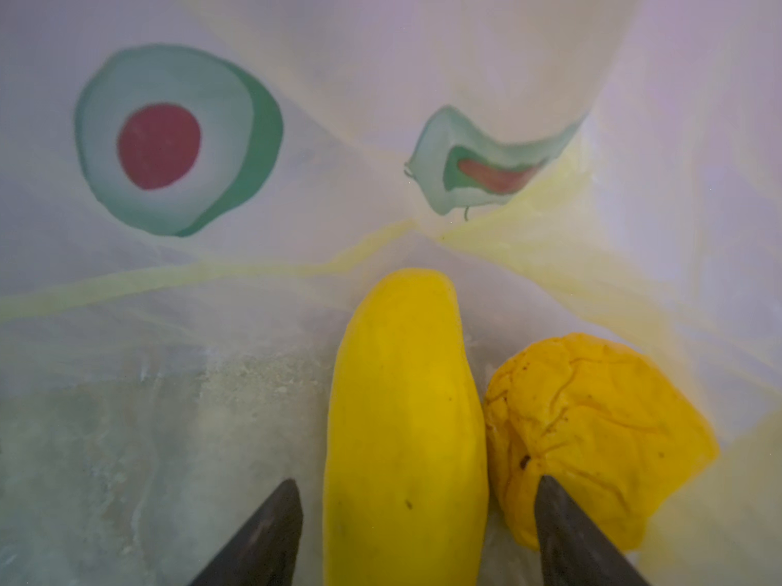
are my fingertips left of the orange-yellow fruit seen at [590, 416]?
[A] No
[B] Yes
B
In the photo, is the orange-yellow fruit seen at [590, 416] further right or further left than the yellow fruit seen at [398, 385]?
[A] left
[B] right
B
